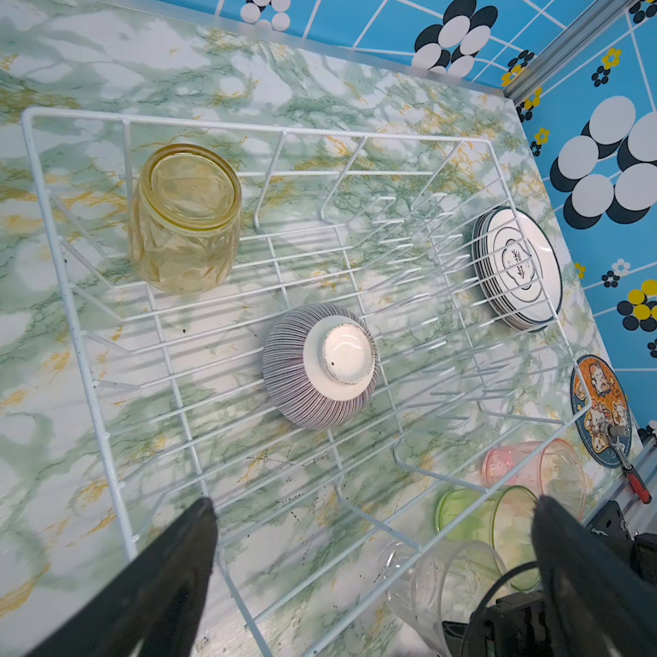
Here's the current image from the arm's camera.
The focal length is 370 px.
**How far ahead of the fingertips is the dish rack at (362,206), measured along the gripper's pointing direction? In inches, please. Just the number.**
16.5

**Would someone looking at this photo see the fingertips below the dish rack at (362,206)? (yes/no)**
Yes.

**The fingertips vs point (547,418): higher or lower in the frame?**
Lower.

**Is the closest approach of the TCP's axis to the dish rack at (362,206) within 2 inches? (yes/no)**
Yes.

